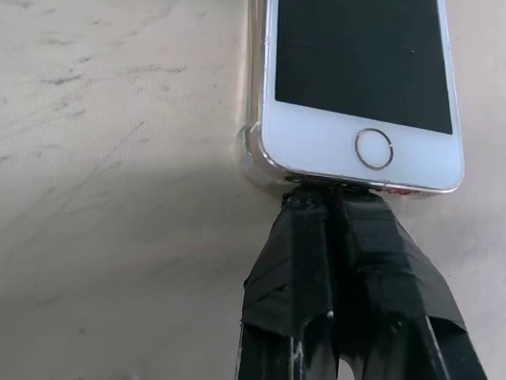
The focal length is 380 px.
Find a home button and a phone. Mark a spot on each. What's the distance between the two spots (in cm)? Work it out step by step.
Home button: pixel (373, 147), depth ~ 9.2 cm
Phone: pixel (352, 99), depth ~ 9.3 cm
Offset across the image ~ 1.3 cm
Depth offset = 9.3 - 9.2 = 0.1 cm
Total distance = sqrt(offset across the image**2 + depth offset**2) = sqrt(1.3**2 + 0.1**2) = 1.3 cm
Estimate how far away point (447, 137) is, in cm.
10.3
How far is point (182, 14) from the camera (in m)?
0.09
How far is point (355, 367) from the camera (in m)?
0.07
